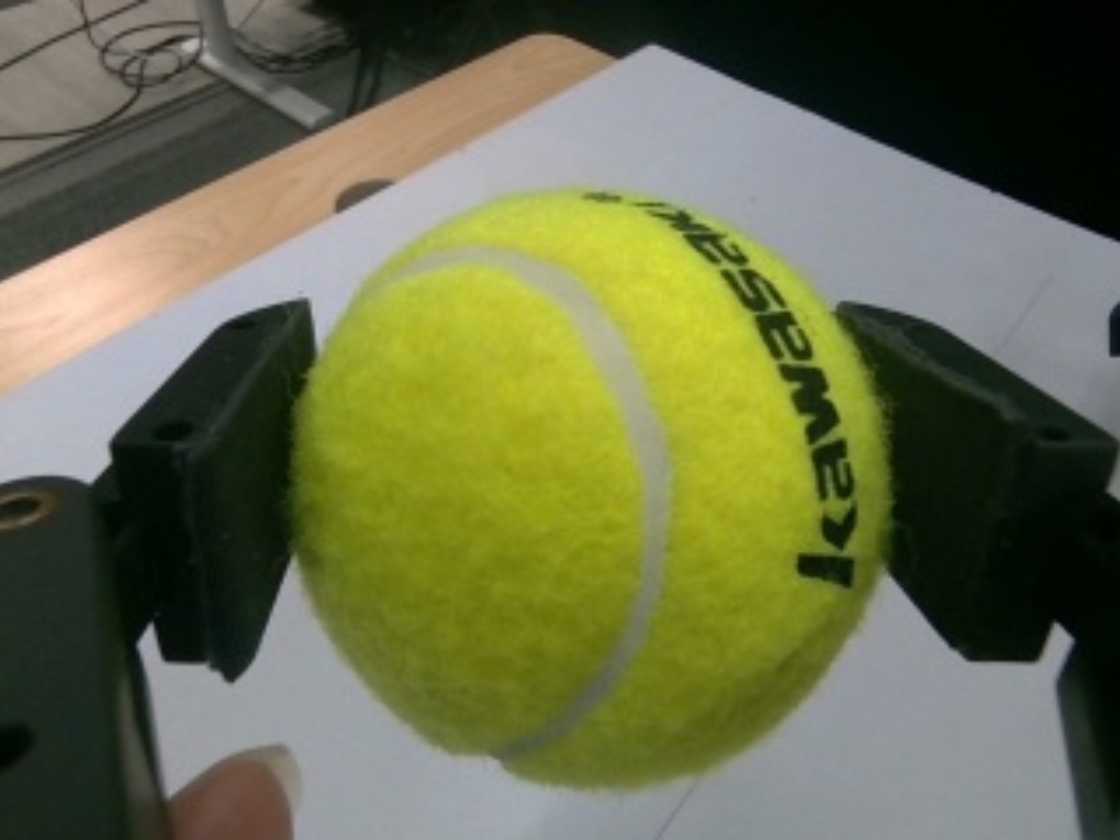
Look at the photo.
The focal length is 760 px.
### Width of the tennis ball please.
Somewhere near 6.8 cm.

